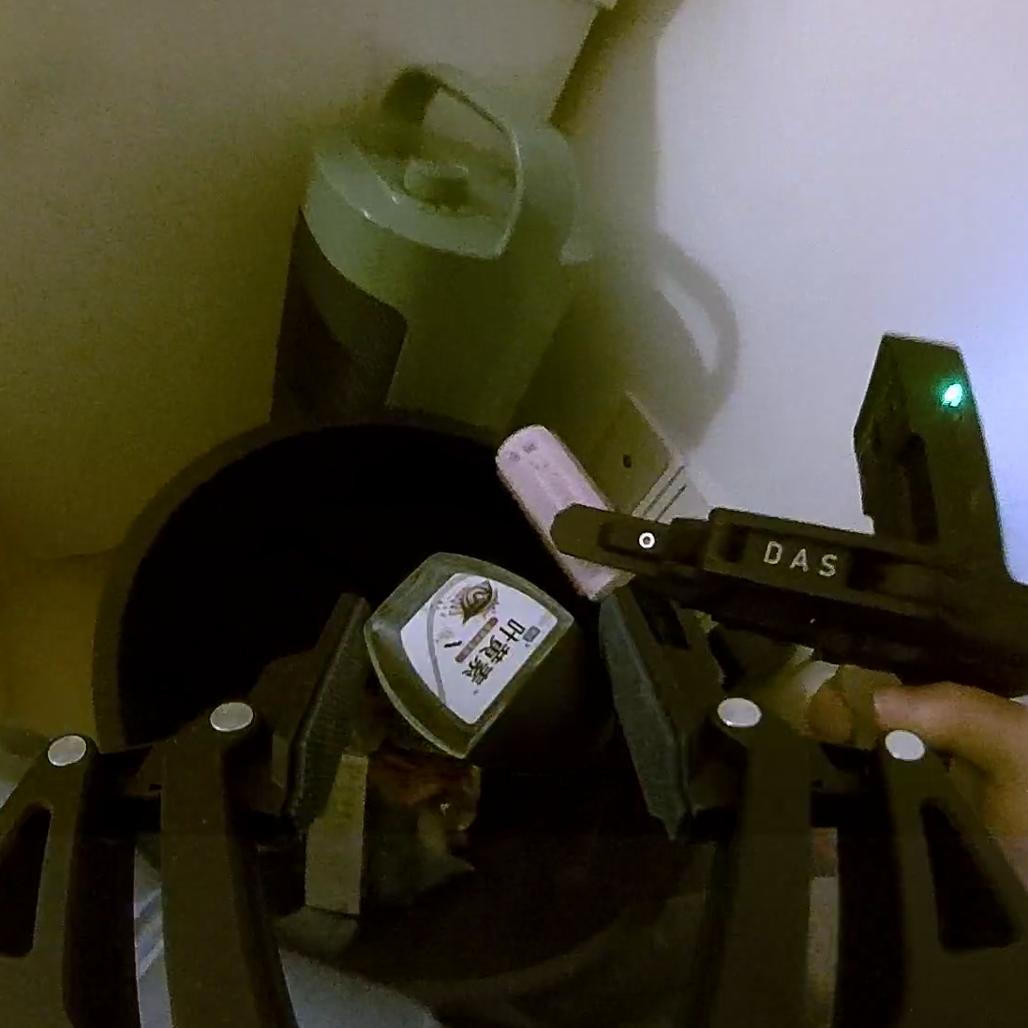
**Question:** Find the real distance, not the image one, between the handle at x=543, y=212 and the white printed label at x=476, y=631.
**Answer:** around 240 millimetres

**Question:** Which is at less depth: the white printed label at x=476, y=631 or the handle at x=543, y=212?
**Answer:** the white printed label

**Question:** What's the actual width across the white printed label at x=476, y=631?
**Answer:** around 23 millimetres

